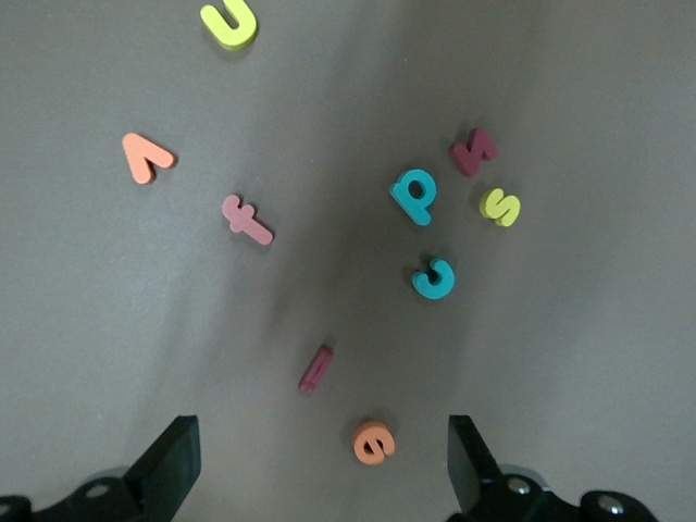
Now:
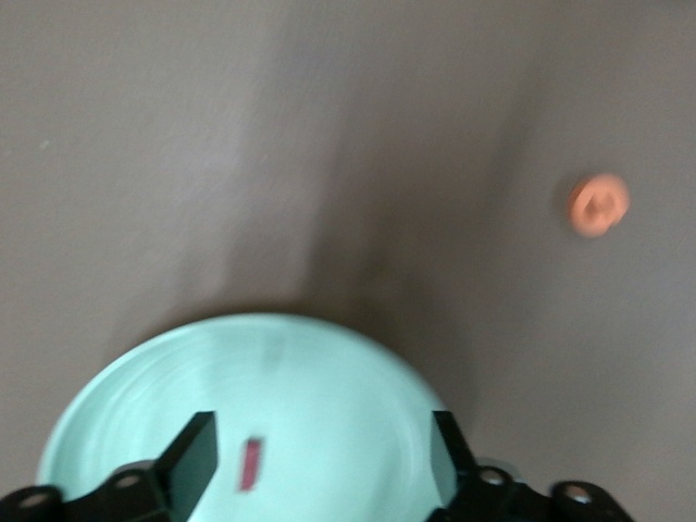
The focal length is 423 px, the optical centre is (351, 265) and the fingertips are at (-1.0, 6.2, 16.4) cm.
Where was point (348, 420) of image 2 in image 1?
out of view
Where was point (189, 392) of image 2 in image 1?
out of view
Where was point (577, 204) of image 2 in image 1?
[357, 442]
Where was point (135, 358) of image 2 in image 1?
out of view
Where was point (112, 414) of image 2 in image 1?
out of view
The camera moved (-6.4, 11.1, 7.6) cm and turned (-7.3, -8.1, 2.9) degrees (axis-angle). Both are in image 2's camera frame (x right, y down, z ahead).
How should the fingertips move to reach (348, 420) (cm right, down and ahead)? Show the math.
Same point in image 1: out of view, so can't triangulate
Estimated depth ≈ 21.3 cm
Right of the camera = (x - centre x) · depth / focal length = (348 - 351) · 21.3 / 423 = -0.2 cm
Down from the camera = (y - centre y) · depth / focal length = (420 - 265) · 21.3 / 423 = 7.8 cm
From the fingertips = (right, down, depth) - fingertips = (-0.2, 7.8, 21.3) - (-1.0, 6.2, 16.4) = (0.8, 1.6, 4.9) cm
If I closed now, would that point be between the fingertips? no
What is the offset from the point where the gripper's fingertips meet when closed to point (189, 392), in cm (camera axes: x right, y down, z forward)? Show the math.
Same point in image 1: out of view, so can't triangulate
Estimated depth ≈ 20.3 cm
Right of the camera = (x - centre x) · depth / focal length = (189 - 351) · 20.3 / 423 = -7.8 cm
Down from the camera = (y - centre y) · depth / focal length = (392 - 265) · 20.3 / 423 = 6.1 cm
From the fingertips = (right, down, depth) - fingertips = (-7.8, 6.1, 20.3) - (-1.0, 6.2, 16.4) = (-6.8, -0.1, 3.9) cm
If I closed now, would that point be between the fingertips? no
